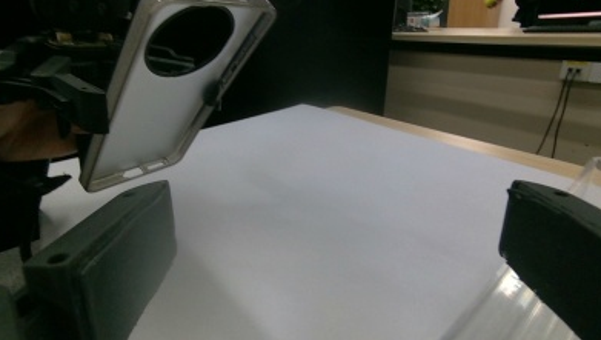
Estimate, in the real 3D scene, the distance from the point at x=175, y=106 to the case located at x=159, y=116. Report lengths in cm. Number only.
1.2
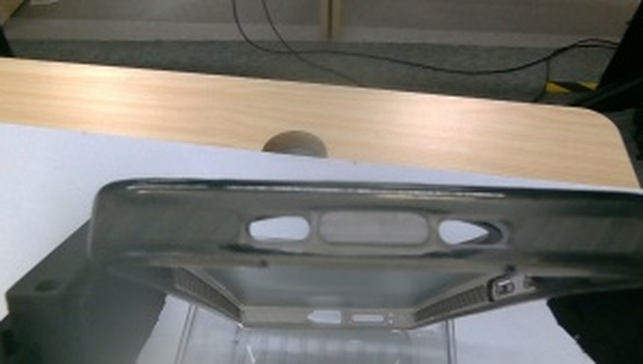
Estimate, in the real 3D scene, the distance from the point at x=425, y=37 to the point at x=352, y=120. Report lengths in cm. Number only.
136.6
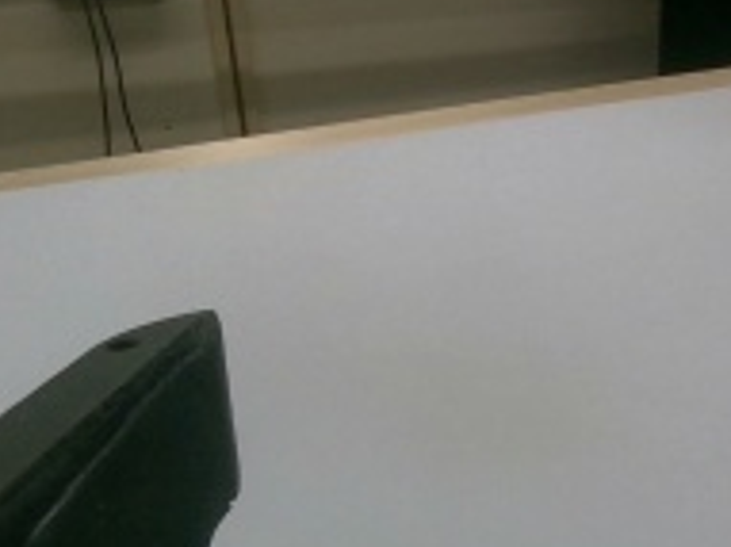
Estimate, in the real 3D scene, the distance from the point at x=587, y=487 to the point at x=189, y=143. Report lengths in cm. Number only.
142.7
